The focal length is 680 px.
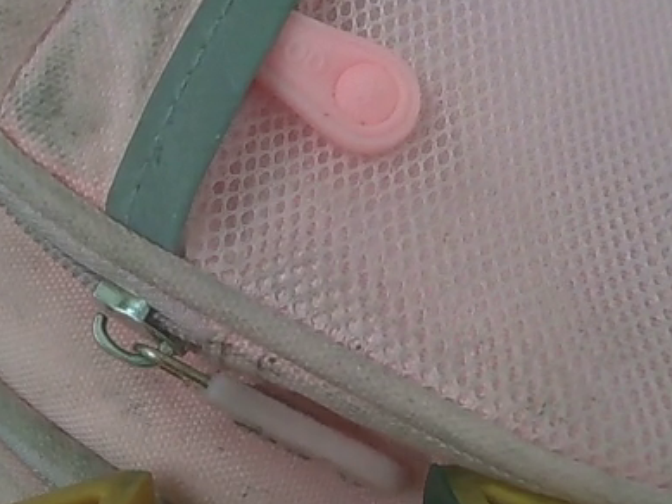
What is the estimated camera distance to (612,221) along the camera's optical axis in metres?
0.10

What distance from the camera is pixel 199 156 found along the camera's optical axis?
85 millimetres

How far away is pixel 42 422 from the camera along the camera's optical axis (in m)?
0.10

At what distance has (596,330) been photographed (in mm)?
93

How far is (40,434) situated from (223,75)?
0.06m

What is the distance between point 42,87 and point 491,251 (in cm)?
6.5

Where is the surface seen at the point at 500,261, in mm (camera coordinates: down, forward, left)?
(1, 94, -22)

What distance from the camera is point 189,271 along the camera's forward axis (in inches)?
3.26

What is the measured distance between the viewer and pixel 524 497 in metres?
0.08

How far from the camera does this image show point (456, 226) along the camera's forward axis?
94 millimetres

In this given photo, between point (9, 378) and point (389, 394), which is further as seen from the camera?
point (9, 378)

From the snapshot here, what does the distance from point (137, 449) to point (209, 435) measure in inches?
0.46

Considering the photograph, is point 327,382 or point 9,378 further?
point 9,378

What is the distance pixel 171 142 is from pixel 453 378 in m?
0.05

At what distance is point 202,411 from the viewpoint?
3.84 inches

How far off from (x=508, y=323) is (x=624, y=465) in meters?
0.02

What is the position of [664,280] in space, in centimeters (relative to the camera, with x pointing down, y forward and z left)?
(0.4, 9.6, -4.5)

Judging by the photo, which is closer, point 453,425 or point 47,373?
point 453,425

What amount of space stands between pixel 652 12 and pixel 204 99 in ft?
0.24

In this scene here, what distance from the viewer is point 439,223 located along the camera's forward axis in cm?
9.4

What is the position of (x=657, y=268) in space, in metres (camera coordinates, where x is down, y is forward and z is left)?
(0.002, 0.097, -0.044)
